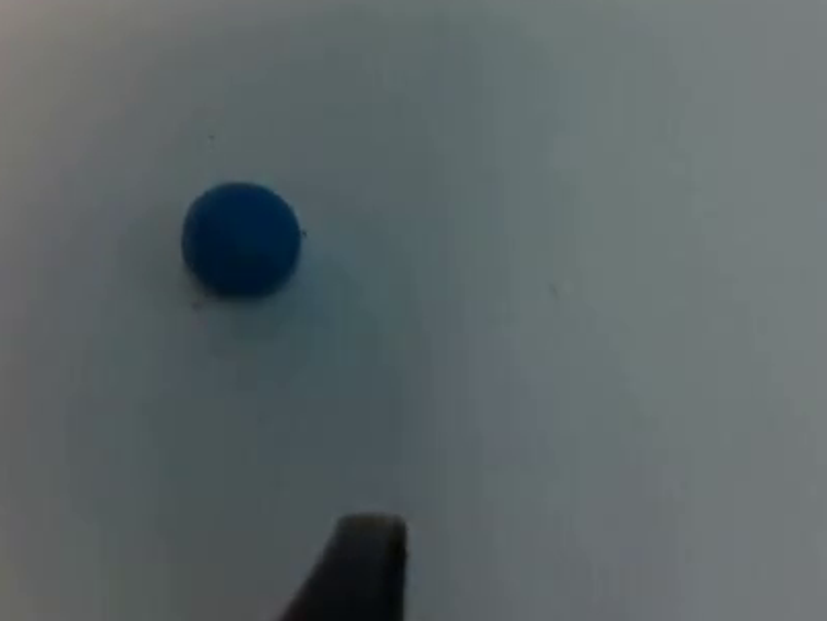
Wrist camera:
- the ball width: 1.7 inches.
